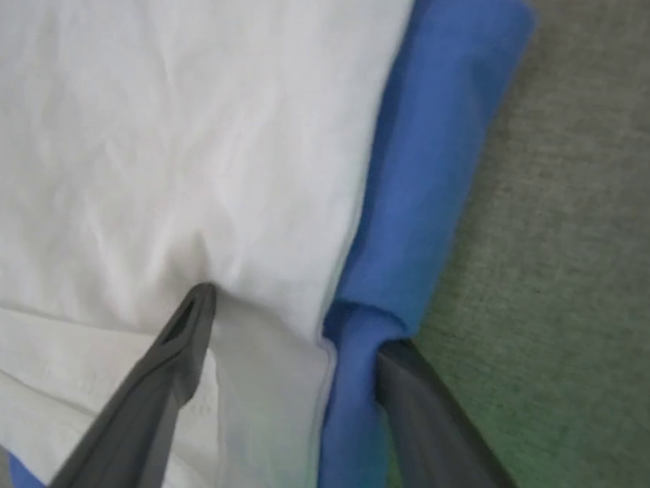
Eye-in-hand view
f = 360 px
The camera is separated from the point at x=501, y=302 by 8.9 centimeters.
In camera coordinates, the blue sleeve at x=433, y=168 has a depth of 8.2 centimeters.
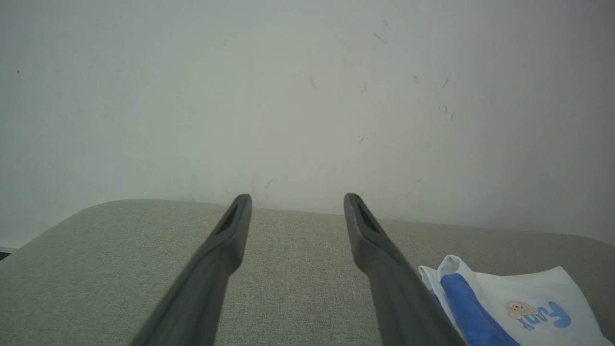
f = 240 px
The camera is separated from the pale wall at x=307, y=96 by 48.1 centimeters.
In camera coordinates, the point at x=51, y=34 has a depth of 43.0 centimeters.
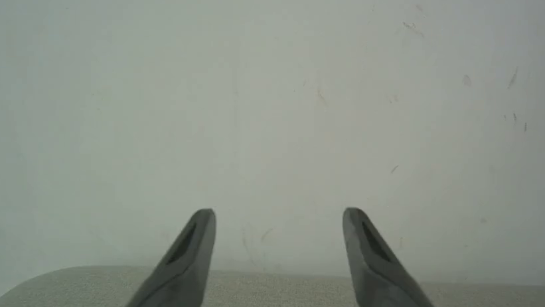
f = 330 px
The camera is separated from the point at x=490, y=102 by 44.4 centimeters.
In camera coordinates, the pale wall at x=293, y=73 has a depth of 47.1 centimeters.
